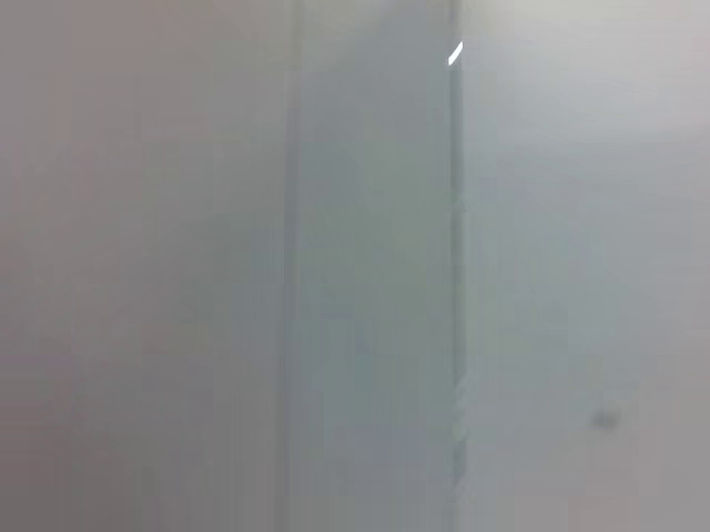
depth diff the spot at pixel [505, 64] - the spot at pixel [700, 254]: 19.4 centimetres.
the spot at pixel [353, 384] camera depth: 74.6 centimetres.
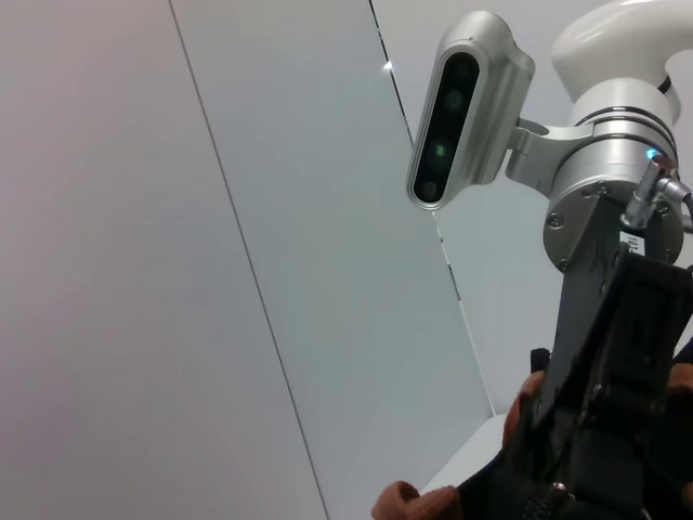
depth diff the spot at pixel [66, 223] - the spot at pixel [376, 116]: -41.8 centimetres.
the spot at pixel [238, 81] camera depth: 64.8 centimetres.
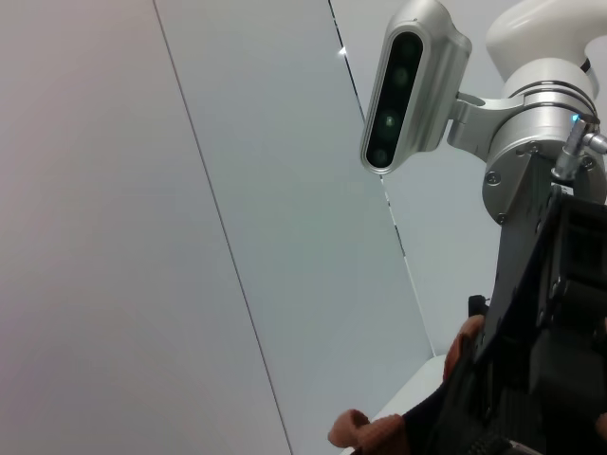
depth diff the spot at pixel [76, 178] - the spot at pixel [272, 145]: -23.9 centimetres.
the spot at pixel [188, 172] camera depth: 57.3 centimetres.
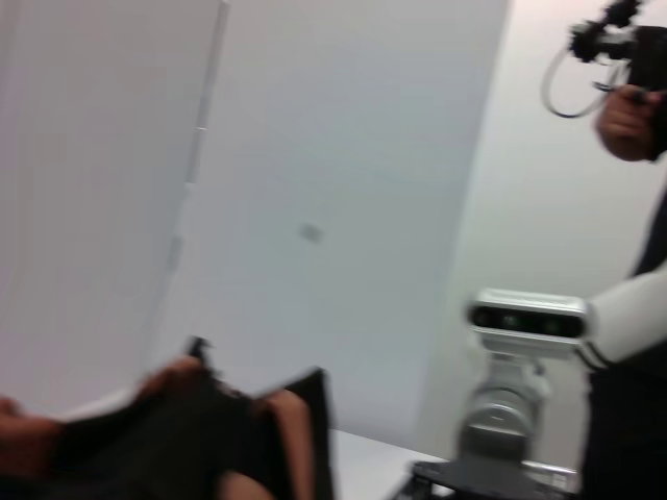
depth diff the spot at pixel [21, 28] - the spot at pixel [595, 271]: -120.8 centimetres.
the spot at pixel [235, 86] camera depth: 91.8 centimetres.
